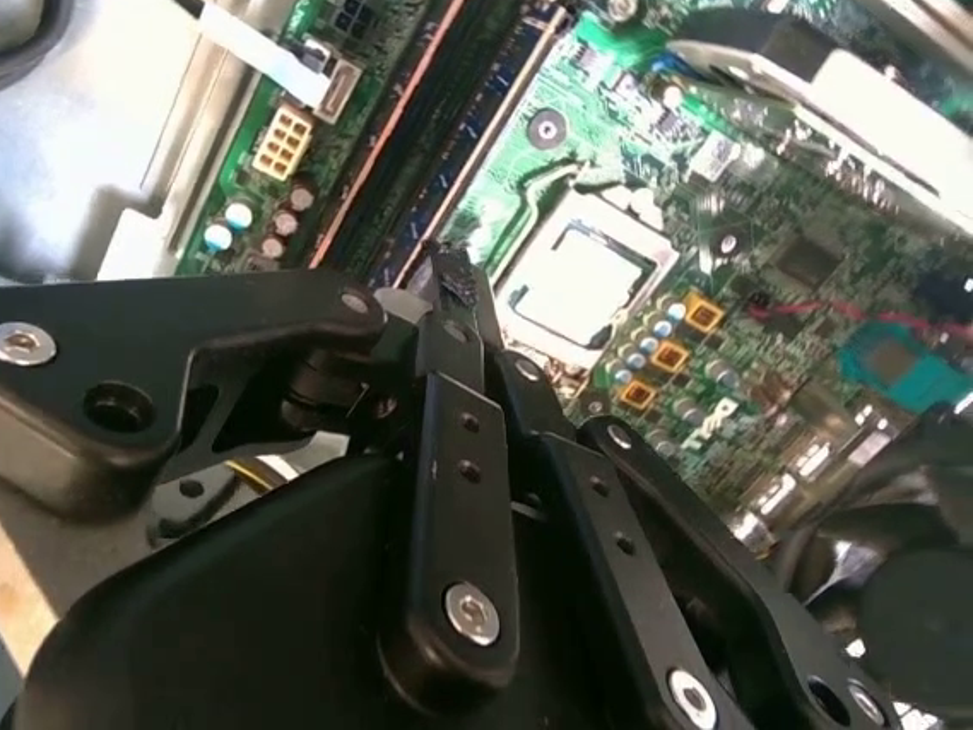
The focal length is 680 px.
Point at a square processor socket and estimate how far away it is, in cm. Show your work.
Position in the image: (590, 267)
Endpoints: (529, 345), (630, 216)
Apparent span = √((630 − 529)² + (345 − 216)²) = 164 px
True span ≈ 5.4 cm
Depth = focal length × true span ÷ apparent span = 680 × 5.4 ÷ 164 = 22.4 cm
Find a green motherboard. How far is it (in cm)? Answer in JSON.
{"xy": [472, 161], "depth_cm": 17.7}
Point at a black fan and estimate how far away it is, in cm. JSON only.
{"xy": [879, 566], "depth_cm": 19.4}
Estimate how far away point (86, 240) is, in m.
0.226
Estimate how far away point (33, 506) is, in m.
0.065
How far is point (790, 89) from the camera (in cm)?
13.4
